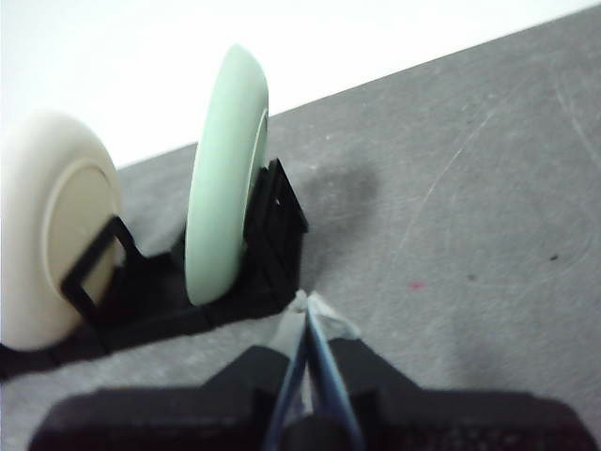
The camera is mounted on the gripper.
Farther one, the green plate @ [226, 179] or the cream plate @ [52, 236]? the cream plate
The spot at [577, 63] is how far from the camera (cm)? around 49.1 cm
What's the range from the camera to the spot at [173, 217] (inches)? around 22.2 in
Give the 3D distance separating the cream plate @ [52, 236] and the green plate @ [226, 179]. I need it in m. around 0.164 m
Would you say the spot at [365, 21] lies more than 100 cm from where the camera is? no
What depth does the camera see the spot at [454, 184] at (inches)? around 15.2 in
